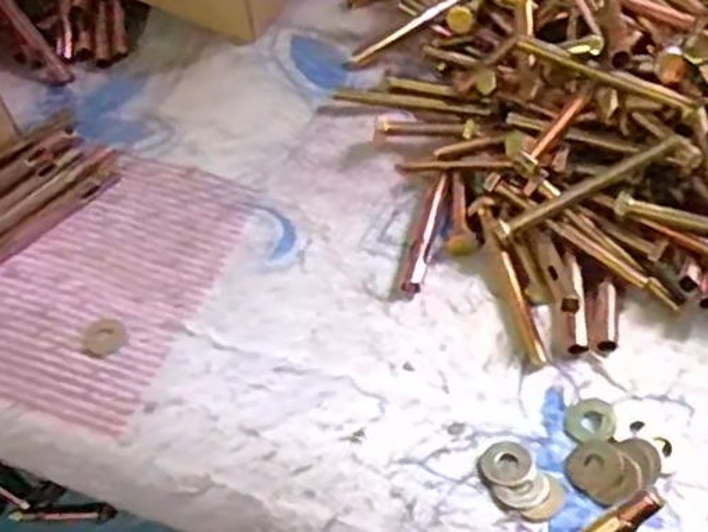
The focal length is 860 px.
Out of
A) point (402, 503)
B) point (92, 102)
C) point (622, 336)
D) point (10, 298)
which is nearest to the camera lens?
point (402, 503)

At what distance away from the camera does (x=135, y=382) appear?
447 mm

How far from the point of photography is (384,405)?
42.9cm

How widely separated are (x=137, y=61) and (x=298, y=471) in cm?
32.7

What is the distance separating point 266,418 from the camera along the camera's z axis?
430 millimetres

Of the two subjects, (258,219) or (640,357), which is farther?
(258,219)

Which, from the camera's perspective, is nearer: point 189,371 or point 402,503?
point 402,503

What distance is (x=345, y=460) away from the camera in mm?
409

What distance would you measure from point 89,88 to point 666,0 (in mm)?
381

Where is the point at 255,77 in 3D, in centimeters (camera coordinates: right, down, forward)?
(-6.6, -12.7, 58.1)

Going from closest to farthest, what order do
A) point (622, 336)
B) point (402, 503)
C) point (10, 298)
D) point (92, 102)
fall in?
point (402, 503) < point (622, 336) < point (10, 298) < point (92, 102)

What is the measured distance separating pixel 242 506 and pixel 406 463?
8.0 centimetres

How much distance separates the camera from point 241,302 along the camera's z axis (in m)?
0.478

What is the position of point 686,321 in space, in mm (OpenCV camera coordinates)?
(174, 29, 441)

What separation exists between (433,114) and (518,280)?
0.139 meters

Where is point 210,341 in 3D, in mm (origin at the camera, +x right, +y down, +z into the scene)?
(-76, 40, 461)

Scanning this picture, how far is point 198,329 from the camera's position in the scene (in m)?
0.466

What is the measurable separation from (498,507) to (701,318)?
5.95 inches

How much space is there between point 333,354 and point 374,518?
9.3 cm

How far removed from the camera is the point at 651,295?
0.450 meters

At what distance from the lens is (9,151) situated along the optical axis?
52.4 centimetres

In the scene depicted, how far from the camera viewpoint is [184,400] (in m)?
0.440

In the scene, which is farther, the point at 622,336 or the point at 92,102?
the point at 92,102
